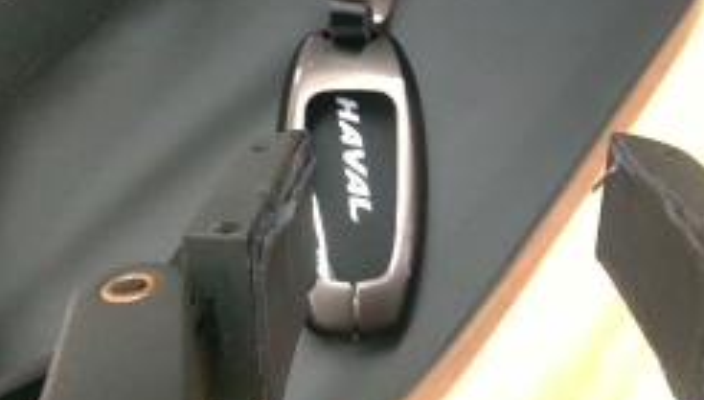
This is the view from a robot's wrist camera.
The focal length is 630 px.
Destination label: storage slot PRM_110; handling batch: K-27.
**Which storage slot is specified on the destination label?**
The specified storage slot is PRM_110.

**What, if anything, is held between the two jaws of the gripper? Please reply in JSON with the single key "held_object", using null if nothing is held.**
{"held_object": null}

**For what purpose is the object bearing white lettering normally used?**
Locking and unlocking a car

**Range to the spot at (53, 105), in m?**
0.20

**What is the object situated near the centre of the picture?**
A car key fob

